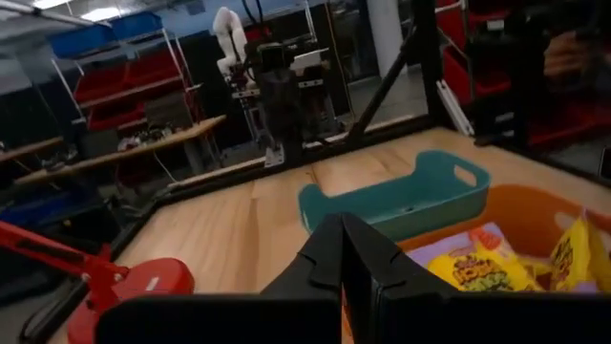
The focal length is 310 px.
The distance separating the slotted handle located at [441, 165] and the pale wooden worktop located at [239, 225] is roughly 34.8 centimeters.
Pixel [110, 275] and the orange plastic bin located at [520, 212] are 44.9 centimeters apart.
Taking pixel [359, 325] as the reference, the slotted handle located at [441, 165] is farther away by 32.9 centimeters.
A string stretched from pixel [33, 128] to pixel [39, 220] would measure 180.0 centimeters.
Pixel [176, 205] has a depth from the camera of 73.7 centimeters.
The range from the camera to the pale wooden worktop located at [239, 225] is 55.3 centimeters.
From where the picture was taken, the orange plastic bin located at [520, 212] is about 28.7 centimeters away.
